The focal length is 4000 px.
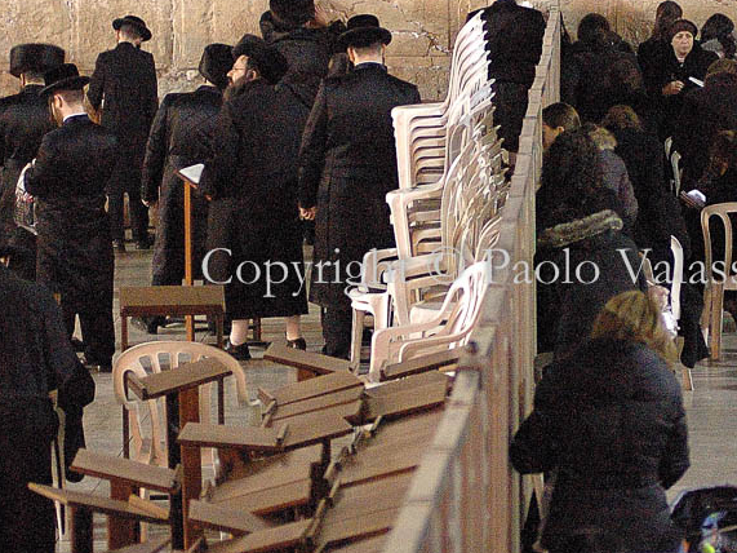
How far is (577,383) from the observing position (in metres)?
10.1

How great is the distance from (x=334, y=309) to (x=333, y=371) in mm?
7256

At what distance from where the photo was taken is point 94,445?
59.0 feet

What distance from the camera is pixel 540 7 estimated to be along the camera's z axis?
3007cm

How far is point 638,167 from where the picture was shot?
701 inches

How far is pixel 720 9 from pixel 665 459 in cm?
2007

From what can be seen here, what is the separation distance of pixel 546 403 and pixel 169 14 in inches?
821

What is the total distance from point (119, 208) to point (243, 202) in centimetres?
816

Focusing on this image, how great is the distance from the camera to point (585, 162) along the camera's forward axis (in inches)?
541

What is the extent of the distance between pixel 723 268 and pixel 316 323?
410 centimetres

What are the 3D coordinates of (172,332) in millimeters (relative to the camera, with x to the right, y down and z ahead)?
(-1116, 319, 22775)

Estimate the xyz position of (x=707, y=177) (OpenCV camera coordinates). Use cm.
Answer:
(182, -53, 2138)

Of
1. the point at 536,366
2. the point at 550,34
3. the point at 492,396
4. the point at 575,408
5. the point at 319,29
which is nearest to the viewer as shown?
the point at 492,396

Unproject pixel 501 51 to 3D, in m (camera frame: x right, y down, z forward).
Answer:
(0.65, -1.11, 19.64)

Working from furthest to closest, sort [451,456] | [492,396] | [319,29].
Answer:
1. [319,29]
2. [492,396]
3. [451,456]

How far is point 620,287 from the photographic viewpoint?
13.8 meters

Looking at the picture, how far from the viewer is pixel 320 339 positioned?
75.0 ft

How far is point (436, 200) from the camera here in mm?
18998

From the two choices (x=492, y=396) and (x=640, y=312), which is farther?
(x=640, y=312)

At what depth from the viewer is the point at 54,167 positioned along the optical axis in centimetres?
1939

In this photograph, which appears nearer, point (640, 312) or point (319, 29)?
point (640, 312)

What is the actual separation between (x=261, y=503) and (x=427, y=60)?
2119cm

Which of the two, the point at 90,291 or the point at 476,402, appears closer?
the point at 476,402
